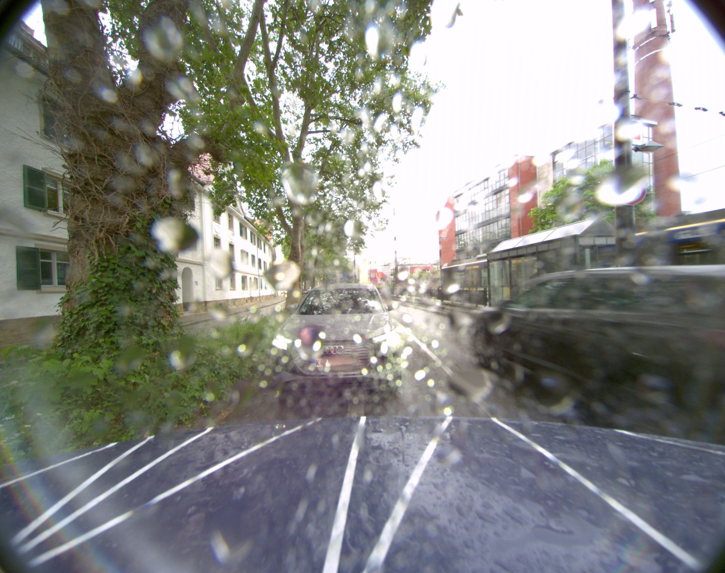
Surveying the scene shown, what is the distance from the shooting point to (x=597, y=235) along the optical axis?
763cm

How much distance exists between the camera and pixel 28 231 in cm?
915

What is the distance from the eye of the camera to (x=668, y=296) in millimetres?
1998

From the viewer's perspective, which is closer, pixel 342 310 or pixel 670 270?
pixel 342 310

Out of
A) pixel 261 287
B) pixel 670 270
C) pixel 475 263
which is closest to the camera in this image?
pixel 670 270

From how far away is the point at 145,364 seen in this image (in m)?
2.98

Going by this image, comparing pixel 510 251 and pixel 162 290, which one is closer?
pixel 162 290

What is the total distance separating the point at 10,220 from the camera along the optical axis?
28.5 feet

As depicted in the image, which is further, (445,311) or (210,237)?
(210,237)

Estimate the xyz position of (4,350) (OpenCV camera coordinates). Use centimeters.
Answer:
(-1172, 198, 830)

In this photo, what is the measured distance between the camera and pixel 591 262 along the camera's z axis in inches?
304

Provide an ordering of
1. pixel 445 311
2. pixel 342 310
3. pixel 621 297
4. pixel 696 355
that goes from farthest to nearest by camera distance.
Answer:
pixel 445 311 > pixel 342 310 > pixel 621 297 > pixel 696 355

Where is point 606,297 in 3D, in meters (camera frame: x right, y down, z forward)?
(2.37, 0.08, 2.49)

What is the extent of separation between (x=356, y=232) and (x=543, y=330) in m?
17.0

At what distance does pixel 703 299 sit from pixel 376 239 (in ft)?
59.1

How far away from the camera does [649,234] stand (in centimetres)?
819

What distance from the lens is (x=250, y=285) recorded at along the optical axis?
32.3m

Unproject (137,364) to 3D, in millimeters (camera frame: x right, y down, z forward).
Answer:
(-2643, 881, 2969)

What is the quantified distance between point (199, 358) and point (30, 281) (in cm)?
1107

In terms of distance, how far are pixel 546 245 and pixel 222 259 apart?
945 inches

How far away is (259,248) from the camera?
37135mm

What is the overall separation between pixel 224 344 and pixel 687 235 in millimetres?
12778

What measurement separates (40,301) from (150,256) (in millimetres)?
11111
